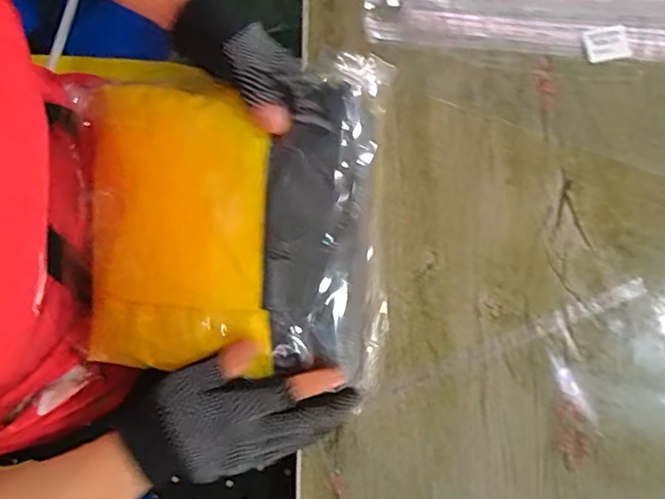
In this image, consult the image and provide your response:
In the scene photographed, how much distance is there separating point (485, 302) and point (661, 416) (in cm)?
16.2

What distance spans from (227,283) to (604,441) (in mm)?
322

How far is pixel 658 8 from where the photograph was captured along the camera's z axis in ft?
1.761

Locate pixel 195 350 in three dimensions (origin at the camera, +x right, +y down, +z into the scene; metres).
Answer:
(-0.100, 0.074, 0.399)

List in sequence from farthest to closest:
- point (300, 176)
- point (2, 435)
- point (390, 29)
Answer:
point (390, 29) → point (2, 435) → point (300, 176)

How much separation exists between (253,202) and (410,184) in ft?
0.516

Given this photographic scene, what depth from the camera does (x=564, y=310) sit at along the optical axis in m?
0.473

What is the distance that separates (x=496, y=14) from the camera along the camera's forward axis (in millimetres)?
525

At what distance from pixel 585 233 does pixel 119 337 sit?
0.395m

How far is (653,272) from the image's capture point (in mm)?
483

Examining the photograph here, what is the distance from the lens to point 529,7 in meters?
0.528

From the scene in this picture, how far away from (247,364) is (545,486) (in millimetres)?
253

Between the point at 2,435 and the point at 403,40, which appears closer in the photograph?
the point at 2,435

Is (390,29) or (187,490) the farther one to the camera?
(390,29)

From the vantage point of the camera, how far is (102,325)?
0.447 meters

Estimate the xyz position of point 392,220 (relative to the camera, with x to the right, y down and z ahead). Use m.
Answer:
(0.050, -0.024, 0.477)

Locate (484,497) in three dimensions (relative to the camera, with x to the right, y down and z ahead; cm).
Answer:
(11.6, 19.1, 43.7)

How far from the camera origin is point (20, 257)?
0.341 meters

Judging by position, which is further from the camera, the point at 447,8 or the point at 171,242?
the point at 447,8

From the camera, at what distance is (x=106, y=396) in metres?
0.471

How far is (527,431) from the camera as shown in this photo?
1.483 feet

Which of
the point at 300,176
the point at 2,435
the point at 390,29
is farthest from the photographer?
the point at 390,29

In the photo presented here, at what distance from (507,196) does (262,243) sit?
8.95 inches
